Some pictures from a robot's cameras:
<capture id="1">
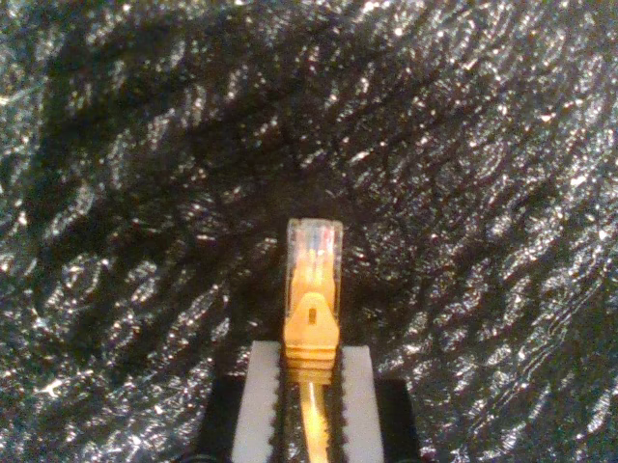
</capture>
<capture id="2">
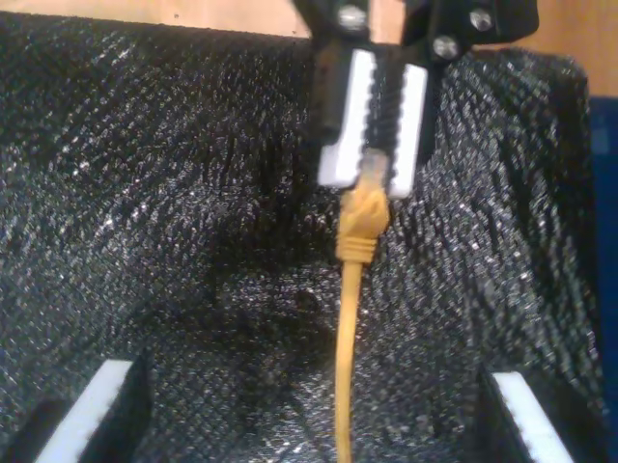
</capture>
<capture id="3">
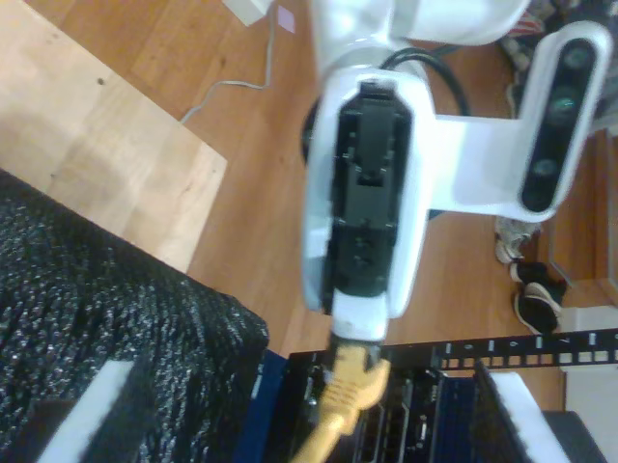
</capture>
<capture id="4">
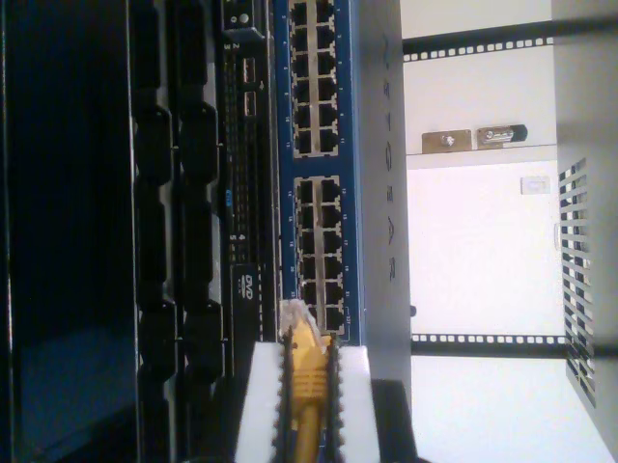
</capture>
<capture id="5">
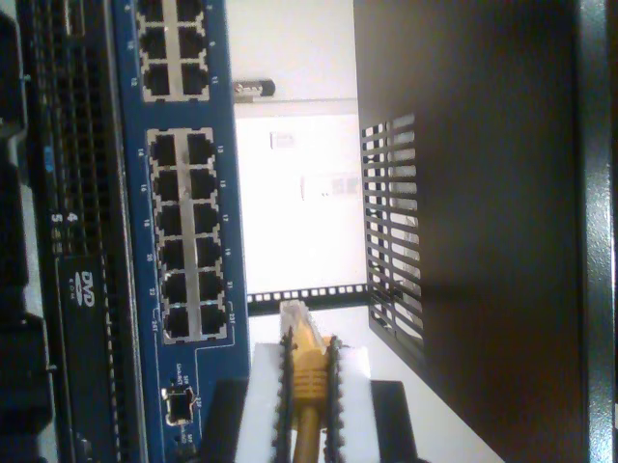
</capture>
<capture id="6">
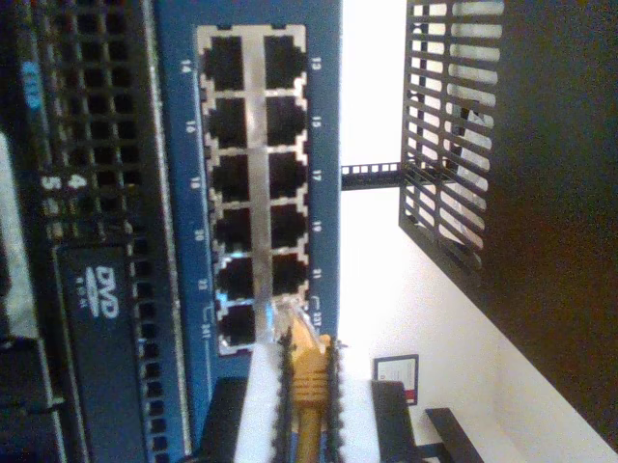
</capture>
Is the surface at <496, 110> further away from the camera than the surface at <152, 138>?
yes
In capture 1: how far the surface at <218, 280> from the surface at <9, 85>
5.7 cm
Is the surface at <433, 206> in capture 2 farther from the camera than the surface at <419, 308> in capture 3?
no
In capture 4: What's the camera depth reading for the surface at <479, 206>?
328.0 cm
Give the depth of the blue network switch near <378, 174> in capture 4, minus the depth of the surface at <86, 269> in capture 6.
25.0 cm
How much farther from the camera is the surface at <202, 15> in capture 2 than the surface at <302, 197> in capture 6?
43.4 cm
